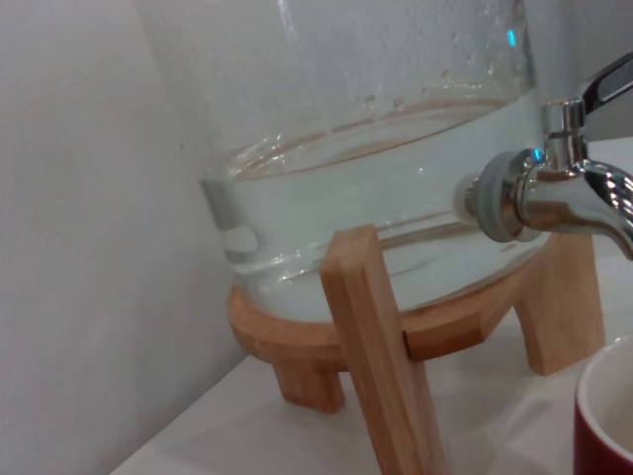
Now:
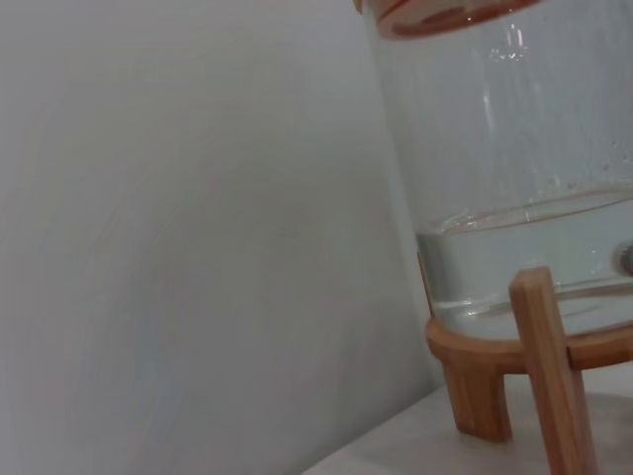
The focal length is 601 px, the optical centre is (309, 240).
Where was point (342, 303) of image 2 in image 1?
[129, 262]
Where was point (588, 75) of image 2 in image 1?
out of view
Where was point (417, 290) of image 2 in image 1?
hidden
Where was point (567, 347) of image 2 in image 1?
[403, 332]
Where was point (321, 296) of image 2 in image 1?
[97, 258]
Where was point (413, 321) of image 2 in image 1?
[228, 267]
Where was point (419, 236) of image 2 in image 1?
[203, 182]
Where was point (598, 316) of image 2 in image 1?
[440, 279]
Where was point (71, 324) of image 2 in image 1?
out of view
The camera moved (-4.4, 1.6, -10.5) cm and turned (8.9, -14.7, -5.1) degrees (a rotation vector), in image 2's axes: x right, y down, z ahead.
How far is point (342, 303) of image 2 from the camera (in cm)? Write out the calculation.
In image 1: (129, 262)
Lens distortion: small
Corrected for the turn = (129, 262) rotated by (-8.9, 14.7, 5.1) degrees = (282, 345)
Parallax in x = 282 - 342 = -60 px
Pixels from centre = 282 - 309 = -27 px
Depth = (focal length * move right - pixels from centre * move ahead) / parallax = (601 * (-4.4) - (-27) * (-10.5)) / (-60) = (-2644.4 - 283.5) / (-60) = -2927.9 / (-60) = 48.8 cm
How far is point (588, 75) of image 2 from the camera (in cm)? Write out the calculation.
In image 1: out of view, so can't triangulate
Estimated depth ≈ 29.7 cm
